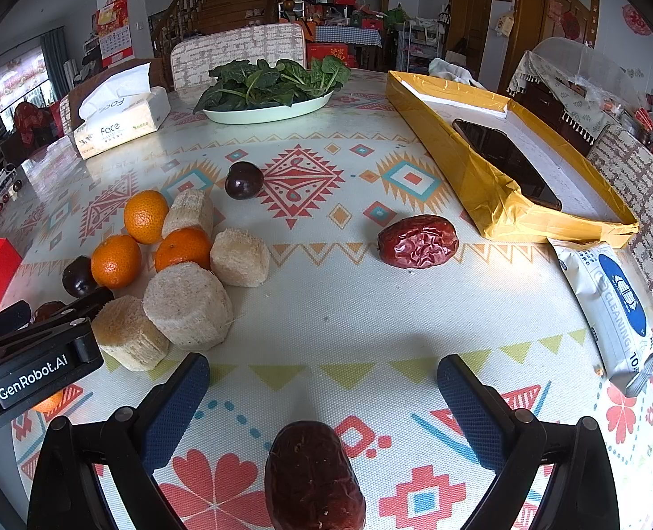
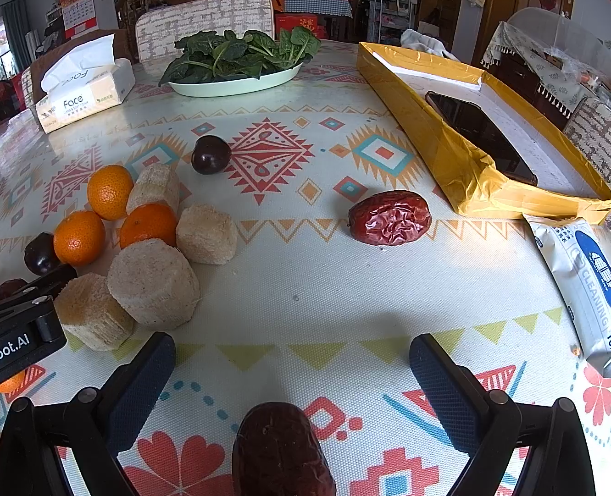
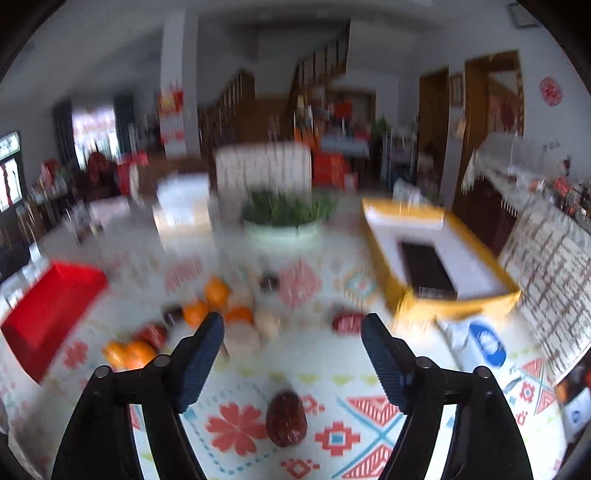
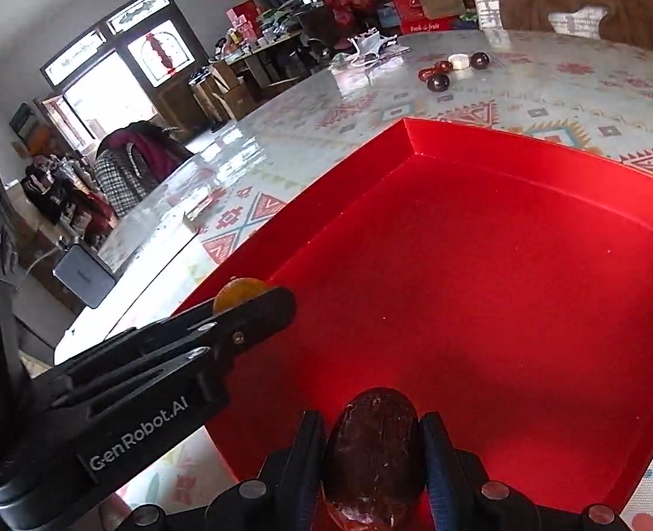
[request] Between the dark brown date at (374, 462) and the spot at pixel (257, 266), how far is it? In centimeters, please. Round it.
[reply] 17 cm
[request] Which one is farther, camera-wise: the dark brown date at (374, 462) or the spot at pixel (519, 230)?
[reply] the spot at pixel (519, 230)
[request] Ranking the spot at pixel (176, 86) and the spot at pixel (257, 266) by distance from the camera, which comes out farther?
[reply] the spot at pixel (176, 86)
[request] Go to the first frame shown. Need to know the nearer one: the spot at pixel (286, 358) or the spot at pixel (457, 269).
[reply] the spot at pixel (286, 358)
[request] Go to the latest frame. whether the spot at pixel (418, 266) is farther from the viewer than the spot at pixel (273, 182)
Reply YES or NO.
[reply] NO
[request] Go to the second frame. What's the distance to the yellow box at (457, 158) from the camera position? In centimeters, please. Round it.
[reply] 15 cm
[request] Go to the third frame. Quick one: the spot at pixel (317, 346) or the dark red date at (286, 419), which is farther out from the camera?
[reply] the spot at pixel (317, 346)
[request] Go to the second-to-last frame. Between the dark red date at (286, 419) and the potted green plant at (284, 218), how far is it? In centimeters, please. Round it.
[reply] 33 cm
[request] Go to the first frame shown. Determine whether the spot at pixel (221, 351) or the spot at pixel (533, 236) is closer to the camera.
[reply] the spot at pixel (221, 351)
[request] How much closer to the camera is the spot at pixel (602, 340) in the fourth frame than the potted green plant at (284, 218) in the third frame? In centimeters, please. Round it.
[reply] 28 cm
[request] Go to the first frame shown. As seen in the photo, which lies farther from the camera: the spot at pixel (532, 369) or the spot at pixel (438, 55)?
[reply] the spot at pixel (438, 55)
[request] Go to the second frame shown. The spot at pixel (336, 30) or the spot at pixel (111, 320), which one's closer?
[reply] the spot at pixel (111, 320)
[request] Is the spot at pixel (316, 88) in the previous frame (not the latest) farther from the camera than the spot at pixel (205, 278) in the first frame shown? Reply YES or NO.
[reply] YES
